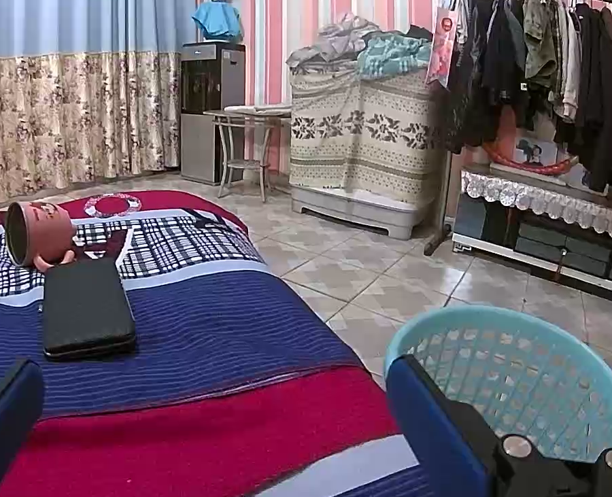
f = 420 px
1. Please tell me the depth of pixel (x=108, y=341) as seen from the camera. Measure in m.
0.296 m.
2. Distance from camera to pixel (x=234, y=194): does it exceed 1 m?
Yes.
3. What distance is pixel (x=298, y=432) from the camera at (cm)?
25.1 cm.
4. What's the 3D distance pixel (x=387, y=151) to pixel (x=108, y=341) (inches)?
73.0 in.
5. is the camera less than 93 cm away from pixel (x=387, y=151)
No.
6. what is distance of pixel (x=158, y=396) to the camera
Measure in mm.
260 mm.
